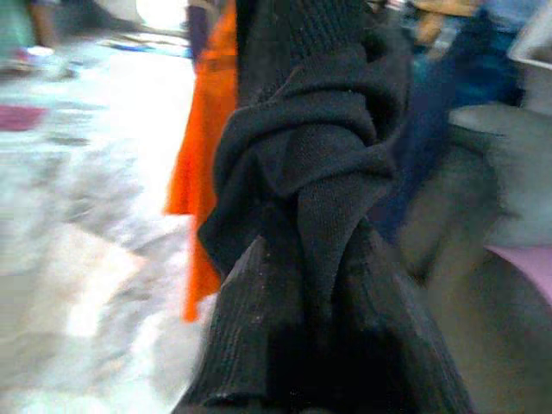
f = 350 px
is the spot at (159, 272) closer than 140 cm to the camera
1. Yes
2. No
1.
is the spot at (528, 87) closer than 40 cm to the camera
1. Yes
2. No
2.
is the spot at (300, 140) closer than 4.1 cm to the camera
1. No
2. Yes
1.
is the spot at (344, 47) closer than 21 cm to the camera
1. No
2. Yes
2.
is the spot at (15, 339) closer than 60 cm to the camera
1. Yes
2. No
2.
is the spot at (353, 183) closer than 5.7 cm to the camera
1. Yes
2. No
2.
